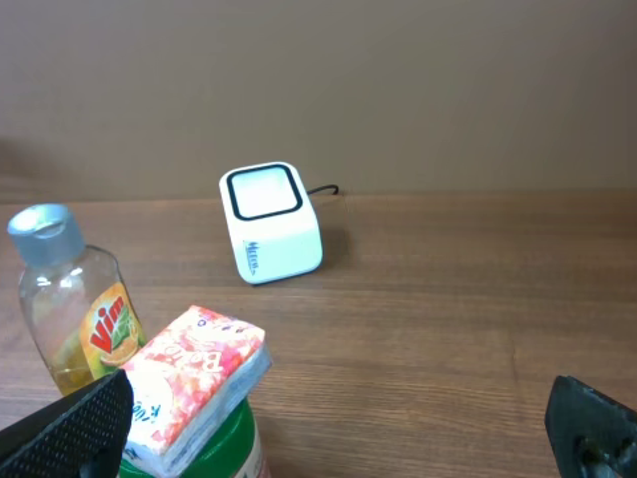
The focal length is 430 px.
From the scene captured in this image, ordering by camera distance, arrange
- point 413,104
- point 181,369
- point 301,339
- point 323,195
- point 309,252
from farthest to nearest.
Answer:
1. point 323,195
2. point 413,104
3. point 309,252
4. point 301,339
5. point 181,369

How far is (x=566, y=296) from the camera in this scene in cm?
37.3

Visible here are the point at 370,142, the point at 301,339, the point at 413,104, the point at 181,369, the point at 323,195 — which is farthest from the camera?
the point at 323,195

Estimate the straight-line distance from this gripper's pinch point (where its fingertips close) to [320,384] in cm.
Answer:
23.8

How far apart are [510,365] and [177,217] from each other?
0.48 meters

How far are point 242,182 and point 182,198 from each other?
25.1 cm

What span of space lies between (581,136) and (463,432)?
1.421 feet

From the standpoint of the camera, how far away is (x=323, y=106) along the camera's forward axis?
0.57 meters

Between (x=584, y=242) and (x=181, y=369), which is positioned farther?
(x=584, y=242)

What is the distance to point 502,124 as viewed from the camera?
0.54 m

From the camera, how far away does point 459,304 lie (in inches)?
15.01

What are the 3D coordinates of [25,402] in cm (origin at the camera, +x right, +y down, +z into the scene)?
(-22.6, 12.7, 34.1)

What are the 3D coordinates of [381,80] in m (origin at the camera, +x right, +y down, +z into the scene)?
(0.080, -0.200, 0.539)

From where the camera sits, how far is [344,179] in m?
0.62

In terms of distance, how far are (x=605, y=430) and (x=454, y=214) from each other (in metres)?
0.48

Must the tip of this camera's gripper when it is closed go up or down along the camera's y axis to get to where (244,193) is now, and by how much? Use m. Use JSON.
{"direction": "up", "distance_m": 0.083}

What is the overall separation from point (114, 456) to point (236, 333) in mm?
122

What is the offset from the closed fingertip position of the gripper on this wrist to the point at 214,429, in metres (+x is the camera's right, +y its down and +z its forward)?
(-0.049, 0.048, 0.093)

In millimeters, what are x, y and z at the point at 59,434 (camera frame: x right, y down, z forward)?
(-43, 32, 73)

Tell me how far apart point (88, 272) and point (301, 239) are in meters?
0.22

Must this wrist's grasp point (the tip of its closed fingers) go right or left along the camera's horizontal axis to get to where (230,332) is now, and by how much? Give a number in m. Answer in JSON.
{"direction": "left", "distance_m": 0.048}

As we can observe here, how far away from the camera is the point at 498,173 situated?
1.877ft

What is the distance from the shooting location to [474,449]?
0.26 m

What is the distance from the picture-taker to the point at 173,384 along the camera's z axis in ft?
0.61

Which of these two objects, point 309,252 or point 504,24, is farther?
point 504,24

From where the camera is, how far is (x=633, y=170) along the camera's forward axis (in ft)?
1.76

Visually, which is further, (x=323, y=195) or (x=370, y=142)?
(x=323, y=195)
